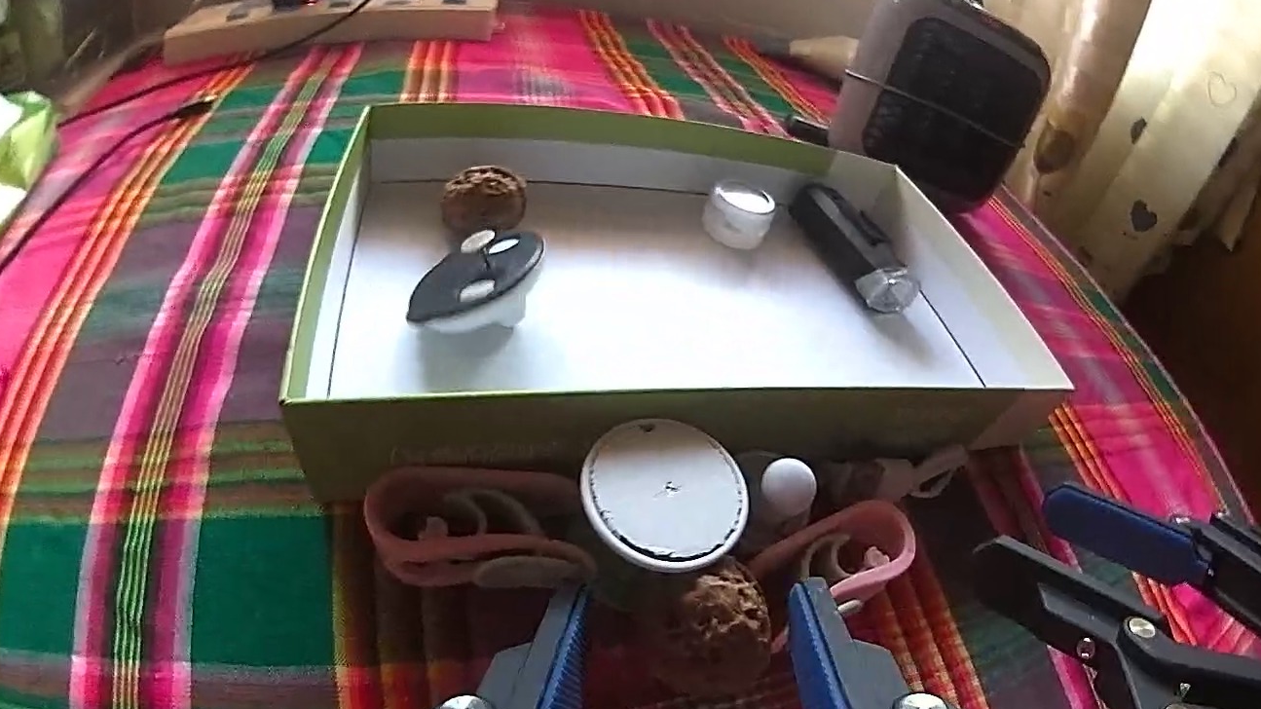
### If the fingers spread to 0.05 m, is the white round lid at 665,494 too wide for them? Return a boolean.
false

### What is the camera-frame offset (left/right, up/down, forward/back) of the power strip at 448,10 relative to the walnut at 481,195? Use metres. Positive means left and up and forward.
(0.092, 0.205, 0.123)

### In the photo, compared with the power strip at 448,10, is the white round lid at 665,494 down or up?
down

### Taking the power strip at 448,10 as the fixed target, in which direction, right or left, must the white round lid at 665,494 travel within the frame?
left

